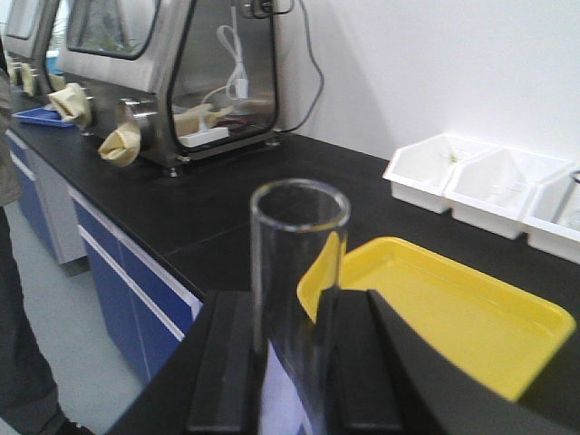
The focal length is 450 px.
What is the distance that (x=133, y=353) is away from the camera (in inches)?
54.87

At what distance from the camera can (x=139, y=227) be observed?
968 millimetres

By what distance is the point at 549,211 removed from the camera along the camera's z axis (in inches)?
33.53

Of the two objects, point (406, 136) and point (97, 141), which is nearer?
point (406, 136)

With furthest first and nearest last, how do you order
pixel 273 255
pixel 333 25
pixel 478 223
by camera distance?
1. pixel 333 25
2. pixel 478 223
3. pixel 273 255

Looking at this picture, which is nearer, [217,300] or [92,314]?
[217,300]

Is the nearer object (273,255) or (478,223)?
(273,255)

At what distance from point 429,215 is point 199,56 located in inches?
30.64

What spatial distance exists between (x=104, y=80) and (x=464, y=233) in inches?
41.25

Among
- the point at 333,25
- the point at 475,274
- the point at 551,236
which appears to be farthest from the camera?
the point at 333,25

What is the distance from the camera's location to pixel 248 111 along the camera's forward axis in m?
1.41

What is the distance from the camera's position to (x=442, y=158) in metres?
1.14

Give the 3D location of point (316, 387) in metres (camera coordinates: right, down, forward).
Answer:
(0.006, 0.038, 0.094)

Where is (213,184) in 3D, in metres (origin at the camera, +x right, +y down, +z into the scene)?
(-0.202, -0.050, 1.182)

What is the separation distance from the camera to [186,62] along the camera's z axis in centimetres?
127.9

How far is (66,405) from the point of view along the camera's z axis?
139.8 cm

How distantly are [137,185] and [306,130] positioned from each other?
623 mm

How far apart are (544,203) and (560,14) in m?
0.38

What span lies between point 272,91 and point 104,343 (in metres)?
1.09

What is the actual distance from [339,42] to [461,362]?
1.01 meters

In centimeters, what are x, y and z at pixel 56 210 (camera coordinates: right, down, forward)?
(-98.4, 3.1, 190.2)

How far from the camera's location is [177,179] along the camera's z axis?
1.21 meters

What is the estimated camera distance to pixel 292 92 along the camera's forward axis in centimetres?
154.3
